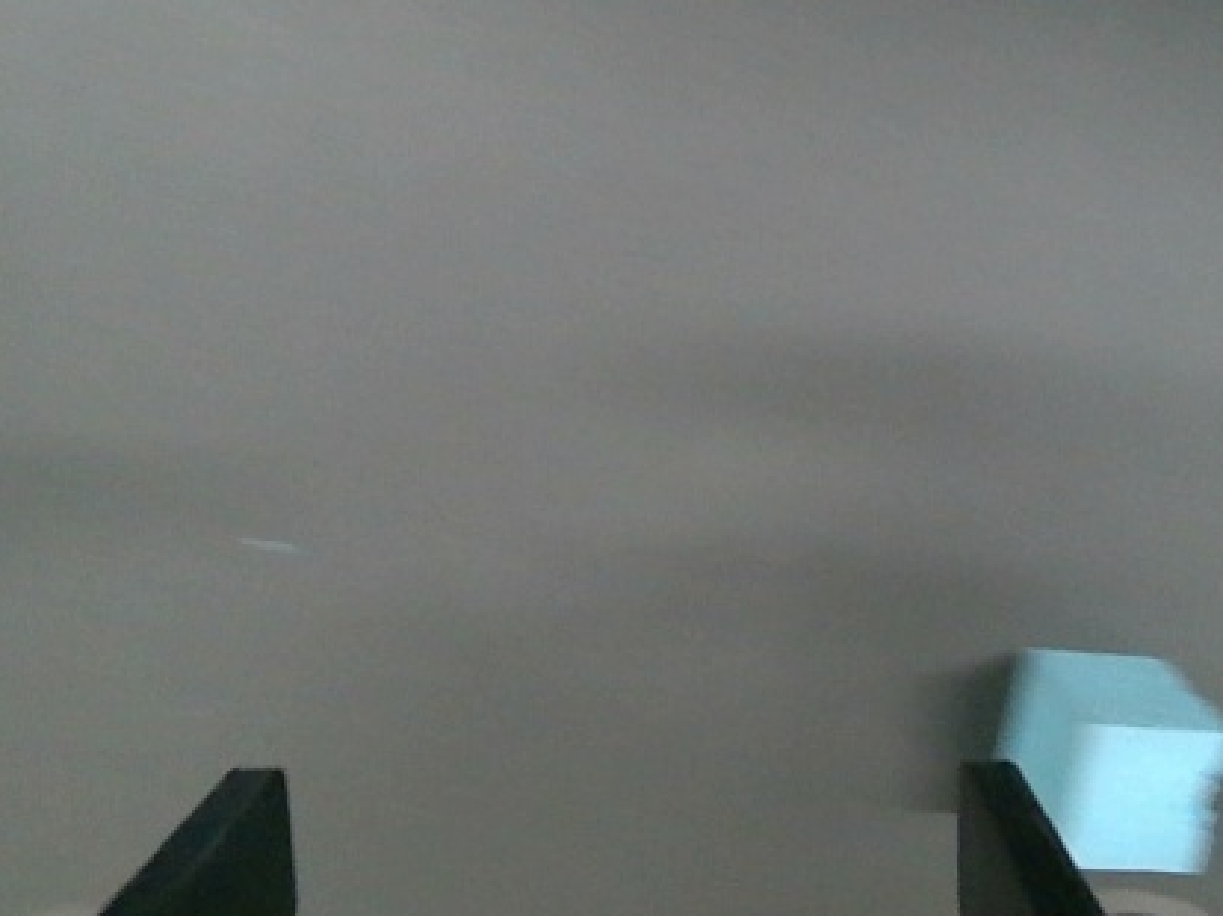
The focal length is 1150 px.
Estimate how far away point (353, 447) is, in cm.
41.9
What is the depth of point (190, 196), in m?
0.39
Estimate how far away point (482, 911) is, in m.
0.47
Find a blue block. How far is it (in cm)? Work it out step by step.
Position in the image: (1115, 740)
Endpoints: (1000, 733), (1218, 787)
Span in the image = √((1218 - 1000)² + (787 - 733)²) = 225 px
Real span ≈ 8.6 cm
Distance from the camera = focal length × real span / span in the image = 1150 × 8.6 / 225 = 44.0 cm
